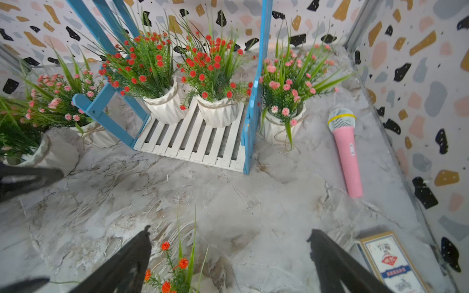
- Quick one: is the pink toy microphone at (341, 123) leftward of the tool tip?
- No
- Quick one: is the pot at (163, 106) leftward of the tool tip?
- Yes
- how far do I still have to push forward to be even with the pink toy microphone
- The approach-axis offset between the TCP and the pink toy microphone is 26.4 cm.
- How much reach is still needed along the approach axis to get level with the pot at (163, 106)?
- The axial distance from the jaws to the pot at (163, 106) is 29.3 cm.
